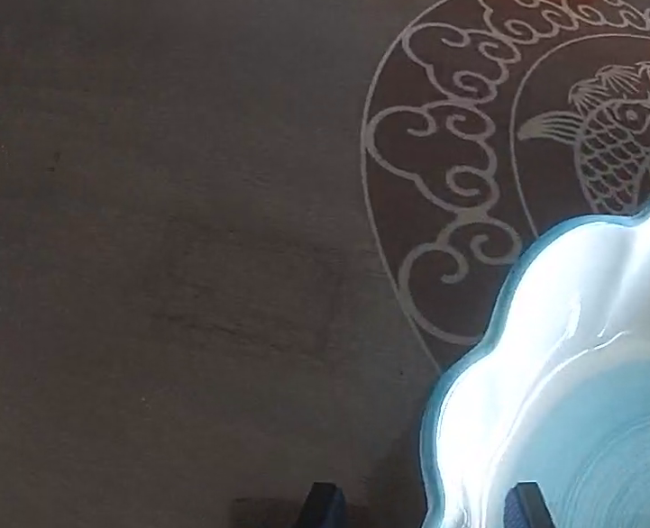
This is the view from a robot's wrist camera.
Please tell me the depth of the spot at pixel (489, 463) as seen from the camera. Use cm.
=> 12 cm
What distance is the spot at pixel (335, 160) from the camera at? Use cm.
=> 19 cm
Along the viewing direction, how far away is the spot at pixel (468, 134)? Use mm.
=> 197 mm
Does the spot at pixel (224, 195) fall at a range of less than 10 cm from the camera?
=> no
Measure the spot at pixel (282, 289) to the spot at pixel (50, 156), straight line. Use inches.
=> 4 in
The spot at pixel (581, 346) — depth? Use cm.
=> 14 cm
